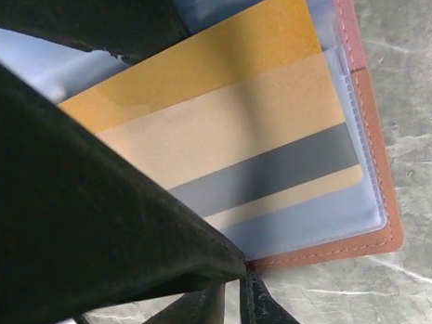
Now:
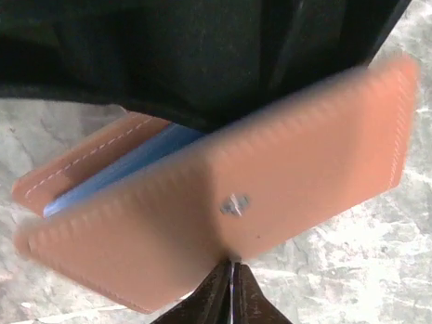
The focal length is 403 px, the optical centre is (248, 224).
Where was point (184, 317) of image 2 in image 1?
on the gripper
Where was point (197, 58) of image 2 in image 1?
out of view
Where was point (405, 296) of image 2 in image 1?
out of view
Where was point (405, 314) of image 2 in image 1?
out of view
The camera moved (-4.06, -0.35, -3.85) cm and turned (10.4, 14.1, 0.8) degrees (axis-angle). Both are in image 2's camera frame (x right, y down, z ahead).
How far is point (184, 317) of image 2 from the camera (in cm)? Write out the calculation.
Match in image 1: it moves with the camera, so can't triangulate
Depth by eye: about 9.1 cm
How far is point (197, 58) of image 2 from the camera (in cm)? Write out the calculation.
Match in image 1: out of view, so can't triangulate
Depth by eye: about 7.9 cm
